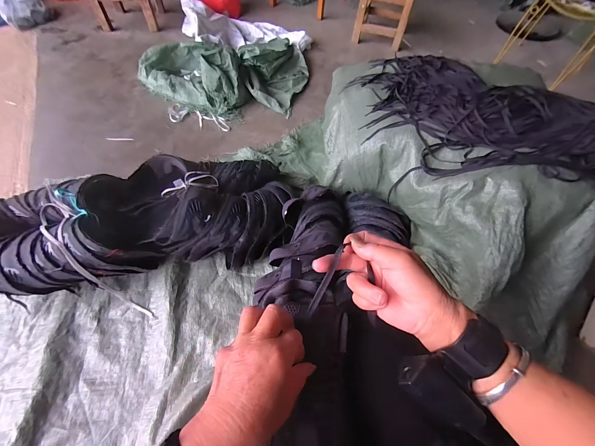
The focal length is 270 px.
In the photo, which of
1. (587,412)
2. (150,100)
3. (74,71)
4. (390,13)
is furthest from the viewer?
(390,13)

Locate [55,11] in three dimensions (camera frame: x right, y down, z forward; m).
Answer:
(-1.578, -1.377, 1.770)

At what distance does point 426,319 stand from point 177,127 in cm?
124.1

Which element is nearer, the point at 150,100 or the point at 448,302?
the point at 448,302

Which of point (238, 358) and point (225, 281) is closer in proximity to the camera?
point (238, 358)

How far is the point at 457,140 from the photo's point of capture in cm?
70.0

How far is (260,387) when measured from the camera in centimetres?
23.2

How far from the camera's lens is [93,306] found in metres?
0.749

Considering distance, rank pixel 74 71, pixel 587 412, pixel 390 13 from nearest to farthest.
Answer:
pixel 587 412 < pixel 74 71 < pixel 390 13

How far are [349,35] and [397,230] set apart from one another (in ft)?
4.993

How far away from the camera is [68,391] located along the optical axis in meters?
0.652

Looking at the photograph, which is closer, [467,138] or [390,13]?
[467,138]

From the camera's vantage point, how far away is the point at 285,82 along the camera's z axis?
1377 millimetres

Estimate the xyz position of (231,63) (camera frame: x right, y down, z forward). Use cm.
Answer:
(-28.5, -68.9, 117.4)

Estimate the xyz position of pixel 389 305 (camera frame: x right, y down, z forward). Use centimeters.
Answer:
(9.4, 8.4, 27.8)

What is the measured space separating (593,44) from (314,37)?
144.2 cm

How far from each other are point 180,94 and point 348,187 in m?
0.929

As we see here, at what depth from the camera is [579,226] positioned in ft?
2.116

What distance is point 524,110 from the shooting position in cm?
65.5

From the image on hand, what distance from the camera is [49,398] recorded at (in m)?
0.629

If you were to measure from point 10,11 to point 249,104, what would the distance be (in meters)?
1.663

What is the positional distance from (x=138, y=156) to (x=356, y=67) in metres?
0.941

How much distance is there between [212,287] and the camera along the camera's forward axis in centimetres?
79.9
